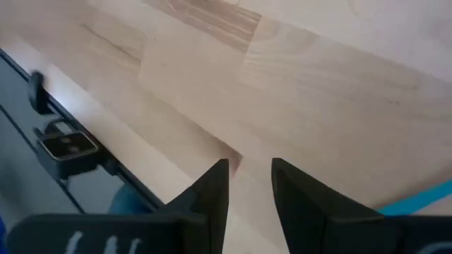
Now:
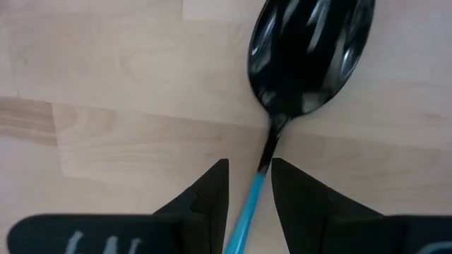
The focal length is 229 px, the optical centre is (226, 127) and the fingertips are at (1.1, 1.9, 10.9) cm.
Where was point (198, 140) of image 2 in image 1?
[389, 84]
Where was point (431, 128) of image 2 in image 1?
out of view
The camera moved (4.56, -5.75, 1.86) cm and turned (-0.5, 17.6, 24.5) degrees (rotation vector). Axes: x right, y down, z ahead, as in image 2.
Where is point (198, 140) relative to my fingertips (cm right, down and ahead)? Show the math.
Match in image 1: (389, 84)
Lens distortion: small
Corrected for the turn = (389, 84) rotated by (0.5, -17.6, -24.5) degrees = (275, 46)
Disparity in y = 46 - 140 = -94 px
Pixels from centre = 46 - 127 = -81 px
Depth = (focal length * move down - pixels from centre * move ahead) / disparity = (229 * (-5.75) - (-81) * 1.86) / (-94) = (-1316.75 - (-150.66)) / (-94) = -1166.09 / (-94) = 12.4 cm
Right of the camera = (x - centre x) * depth / focal length = (198 - 226) * 12.4 / 229 = -1.5 cm
Down from the camera = (y - centre y) * depth / focal length = (140 - 127) * 12.4 / 229 = 0.7 cm
Offset = (right, down, depth) - fingertips = (-1.5, 0.7, 12.4) - (1.1, 1.9, 10.9) = (-2.6, -1.2, 1.5) cm
Would the fingertips close on that exact spot? no
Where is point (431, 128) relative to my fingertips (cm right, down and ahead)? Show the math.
Match in image 1: out of view, so can't triangulate
Depth ~ 10.1 cm
Right of the camera ~ 9.2 cm
Down from the camera ~ 0.0 cm
Offset = (right, down, depth) - fingertips = (9.2, 0.0, 10.1) - (1.1, 1.9, 10.9) = (8.1, -1.9, -0.8) cm
Would the fingertips close on that exact spot? no
